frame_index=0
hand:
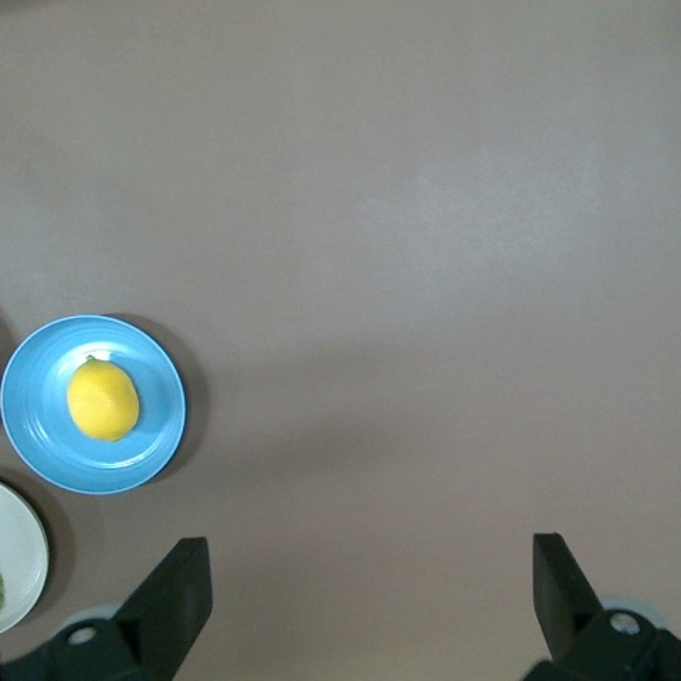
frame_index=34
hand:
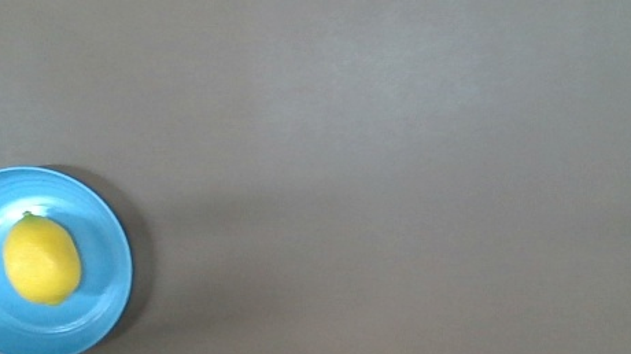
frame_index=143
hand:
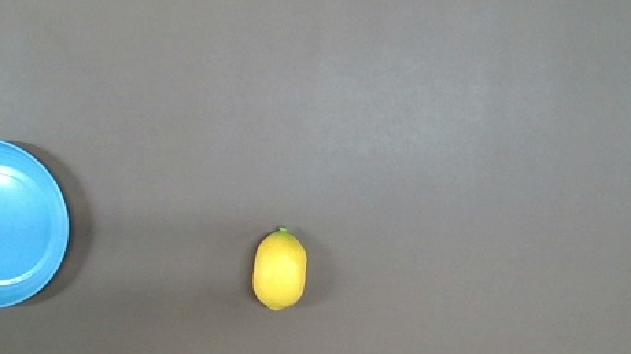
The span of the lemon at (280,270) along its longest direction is 93mm.
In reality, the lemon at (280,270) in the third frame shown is 58mm wide.
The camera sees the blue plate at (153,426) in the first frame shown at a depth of 605mm.
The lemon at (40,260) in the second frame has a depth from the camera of 482mm.
